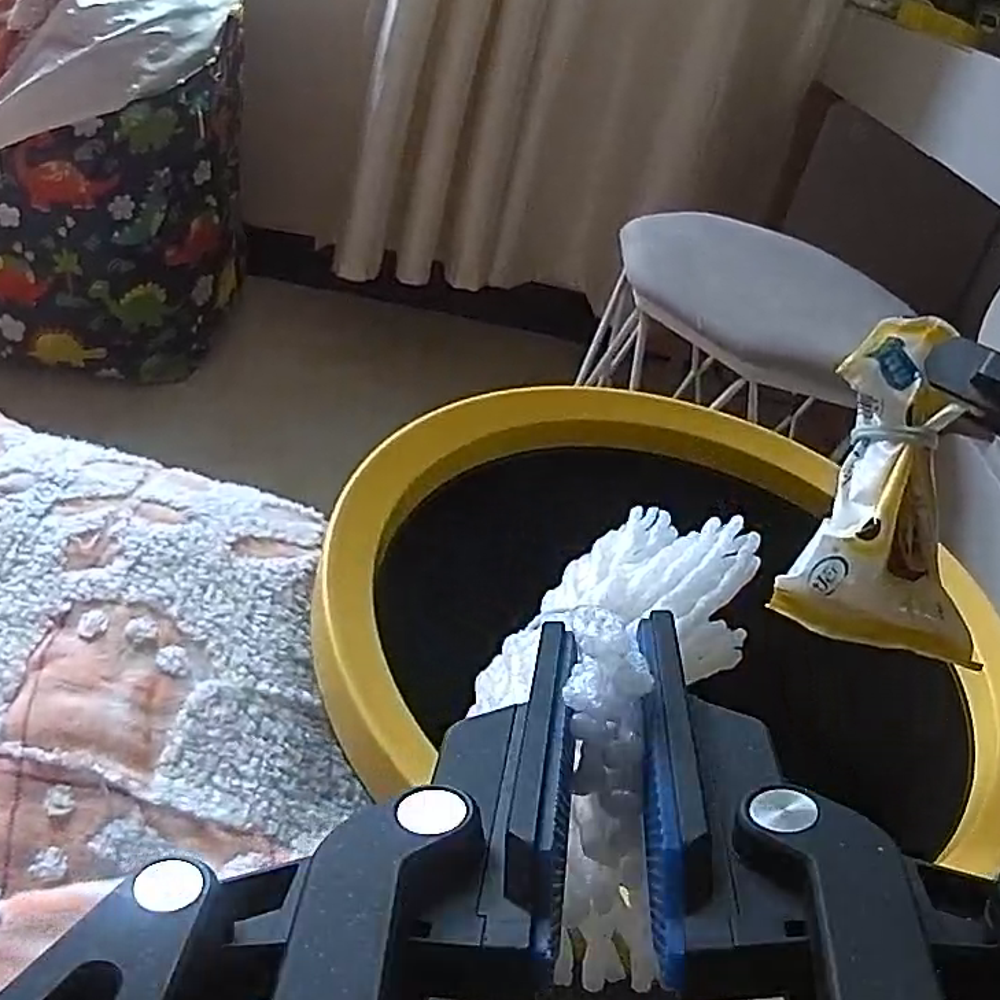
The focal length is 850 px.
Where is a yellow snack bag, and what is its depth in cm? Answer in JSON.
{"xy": [867, 576], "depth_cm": 23.9}
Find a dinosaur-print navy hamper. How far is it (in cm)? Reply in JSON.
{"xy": [89, 243], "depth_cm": 91.3}
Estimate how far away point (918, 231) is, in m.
1.38
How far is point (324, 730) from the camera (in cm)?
25.1
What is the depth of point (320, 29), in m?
1.15
